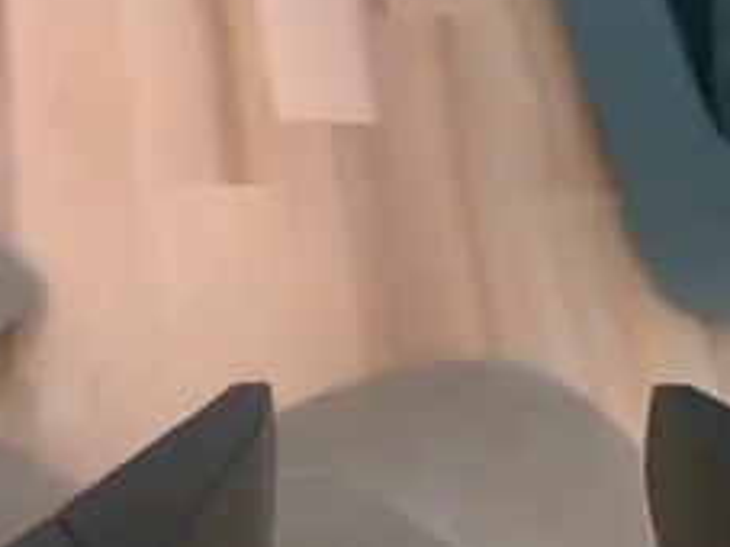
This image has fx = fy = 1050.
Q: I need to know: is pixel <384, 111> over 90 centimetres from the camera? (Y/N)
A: N
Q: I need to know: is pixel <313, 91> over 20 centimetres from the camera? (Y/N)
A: Y
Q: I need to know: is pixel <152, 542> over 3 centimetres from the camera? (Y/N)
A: Y
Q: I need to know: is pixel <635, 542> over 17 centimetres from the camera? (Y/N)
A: Y
